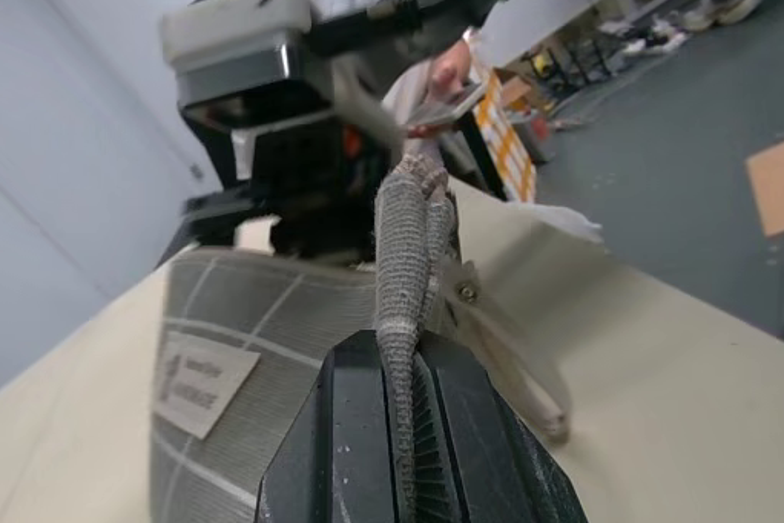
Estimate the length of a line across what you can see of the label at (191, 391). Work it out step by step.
Actual size ≈ 2.8 cm
Edges: (175, 426), (216, 343)
Apparent size = √((216 − 175)² + (426 − 343)²) = 93 px
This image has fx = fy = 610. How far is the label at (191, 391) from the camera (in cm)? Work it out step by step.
Depth = focal length × actual size / apparent size = 610 × 2.8 / 93 = 18.4 cm
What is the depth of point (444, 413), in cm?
7.1
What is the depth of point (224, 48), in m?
0.159
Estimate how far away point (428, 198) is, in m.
0.107
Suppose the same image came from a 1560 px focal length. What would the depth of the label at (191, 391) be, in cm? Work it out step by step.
Depth = focal length × actual size / apparent size = 1560 × 2.8 / 93 = 47.0 cm
